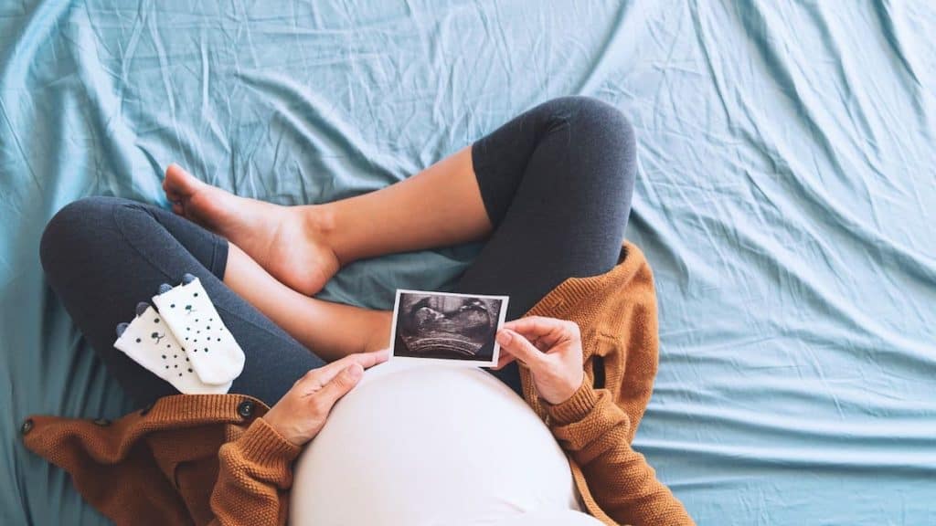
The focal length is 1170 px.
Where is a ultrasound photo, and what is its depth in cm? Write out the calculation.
Location: (447, 327)
Edge pixels: (393, 325), (499, 328)
Apparent size = sqrt((499 - 393)^2 + (328 - 325)^2) = 106 px
Real size: about 10.5 cm
Distance from the camera = focal length * real size / apparent size = 1170 * 10.5 / 106 = 115.9 cm
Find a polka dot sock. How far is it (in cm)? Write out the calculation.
Location: (163, 353)
Edge pixels: (122, 324), (222, 393)
Apparent size = sqrt((222 - 122)^2 + (393 - 324)^2) = 121 px
Real size: about 12.6 cm
Distance from the camera = focal length * real size / apparent size = 1170 * 12.6 / 121 = 121.8 cm
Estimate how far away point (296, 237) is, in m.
1.39
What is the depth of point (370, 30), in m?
1.52
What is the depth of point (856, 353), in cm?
142.5
